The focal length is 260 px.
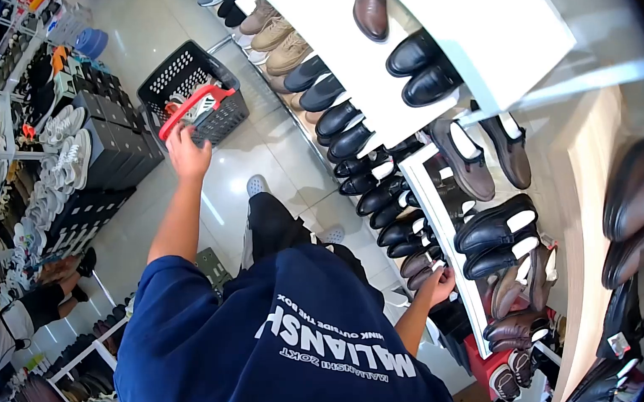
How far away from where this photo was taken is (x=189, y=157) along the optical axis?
496 millimetres

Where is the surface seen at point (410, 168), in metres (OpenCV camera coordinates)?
(0.235, -0.086, 0.647)

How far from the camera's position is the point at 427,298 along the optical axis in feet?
1.911

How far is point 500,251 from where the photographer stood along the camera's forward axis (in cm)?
59.1

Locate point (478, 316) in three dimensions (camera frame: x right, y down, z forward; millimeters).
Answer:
(554, 386, 700)

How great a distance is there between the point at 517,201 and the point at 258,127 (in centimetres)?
131.9

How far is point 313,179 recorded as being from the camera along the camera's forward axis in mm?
1466

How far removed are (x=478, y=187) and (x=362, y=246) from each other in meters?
0.948

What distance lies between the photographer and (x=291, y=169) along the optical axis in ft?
4.693

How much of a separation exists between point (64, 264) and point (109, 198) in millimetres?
728

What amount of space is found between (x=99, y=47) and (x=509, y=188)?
8.220 feet

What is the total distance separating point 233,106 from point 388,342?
3.542 ft

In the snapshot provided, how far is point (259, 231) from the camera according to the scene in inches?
28.13

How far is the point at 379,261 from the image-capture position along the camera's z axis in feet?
4.865

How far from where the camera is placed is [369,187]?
1128mm

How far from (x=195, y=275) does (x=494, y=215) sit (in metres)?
0.714

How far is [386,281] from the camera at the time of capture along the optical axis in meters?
1.502

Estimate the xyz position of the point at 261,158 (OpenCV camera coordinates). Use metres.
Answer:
(-0.342, -0.247, 1.432)
